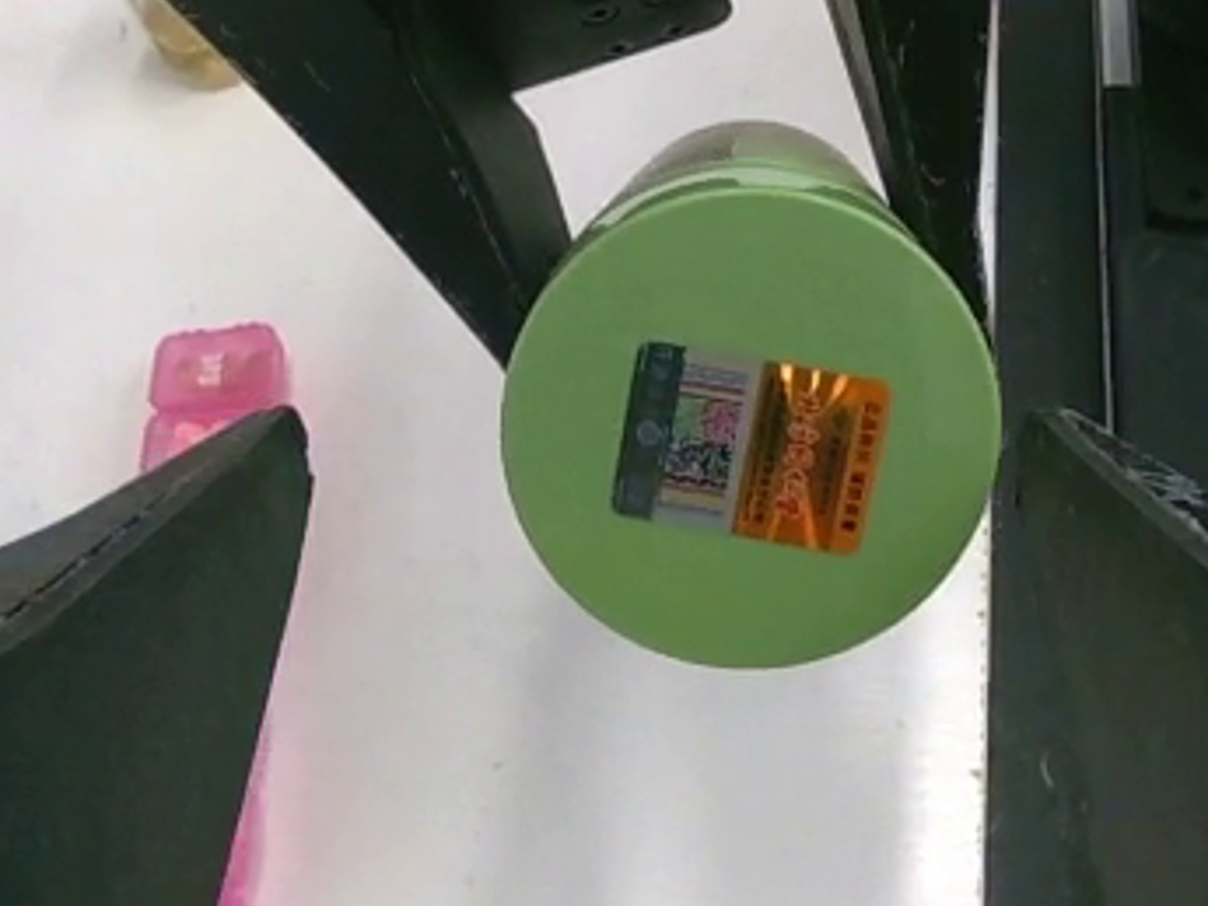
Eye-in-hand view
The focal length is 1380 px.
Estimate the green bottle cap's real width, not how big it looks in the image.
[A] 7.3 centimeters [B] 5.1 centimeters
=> [B] 5.1 centimeters
